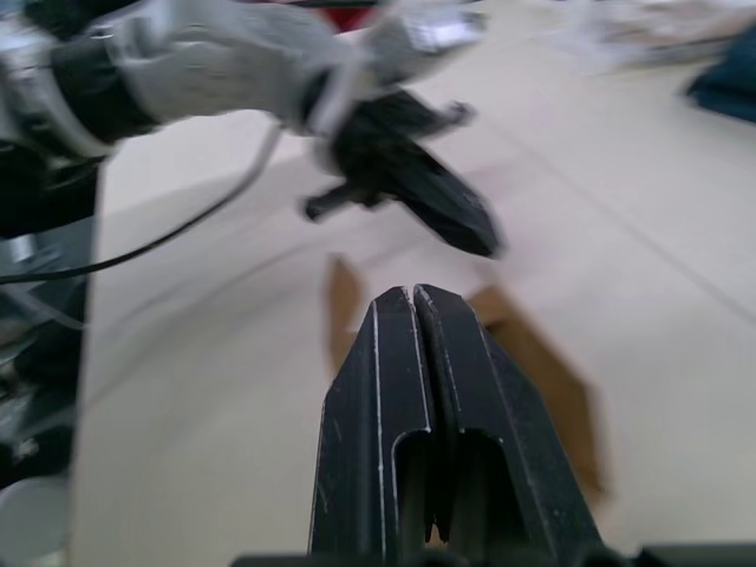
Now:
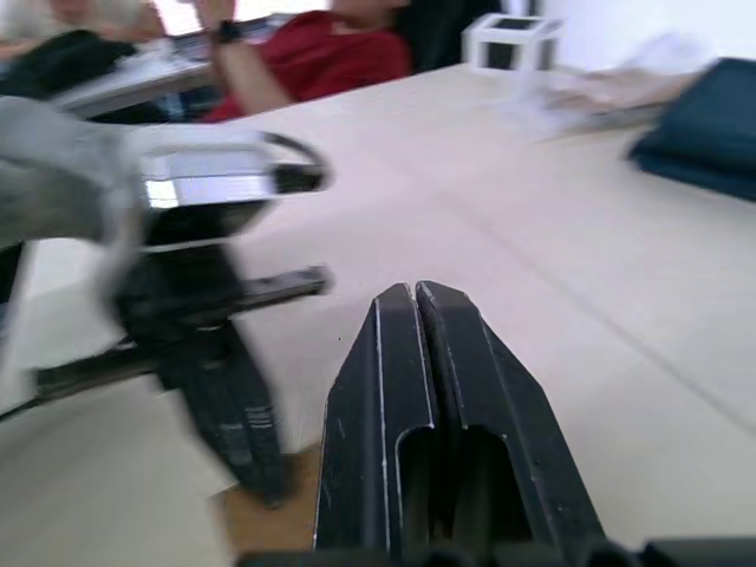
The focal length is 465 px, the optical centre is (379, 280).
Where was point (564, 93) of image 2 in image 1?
[623, 26]
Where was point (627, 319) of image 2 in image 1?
[674, 247]
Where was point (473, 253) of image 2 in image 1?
[526, 183]
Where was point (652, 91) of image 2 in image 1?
[720, 23]
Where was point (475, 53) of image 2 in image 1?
out of view
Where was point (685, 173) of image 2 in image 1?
[746, 110]
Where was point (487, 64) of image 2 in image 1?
out of view
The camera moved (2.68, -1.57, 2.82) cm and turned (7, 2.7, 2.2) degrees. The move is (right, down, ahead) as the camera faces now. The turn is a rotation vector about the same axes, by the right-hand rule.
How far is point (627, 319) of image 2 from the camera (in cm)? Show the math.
Match in image 1: (674, 247)
Lens distortion: small
Without the rotation = (674, 247) rotated by (-7, -2.7, -2.2) degrees = (643, 293)
Parallax in y = 293 − 319 = -26 px
Pixels from centre = 293 − 280 = 13 px
Depth = (focal length × move down − pixels from centre × move ahead) / parallax = (465 × (-1.57) − 13 × 2.82) / (-26) = (-730.05 − 36.66) / (-26) = -766.71 / (-26) = 29.5 cm
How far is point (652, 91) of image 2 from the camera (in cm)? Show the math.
Match in image 1: (720, 23)
Lens distortion: small
Without the rotation = (720, 23) rotated by (-7, -2.7, -2.2) degrees = (661, 88)
Parallax in x = 661 − 652 = 9 px, too small to triangulate
Estimated depth ≈ 49.5 cm
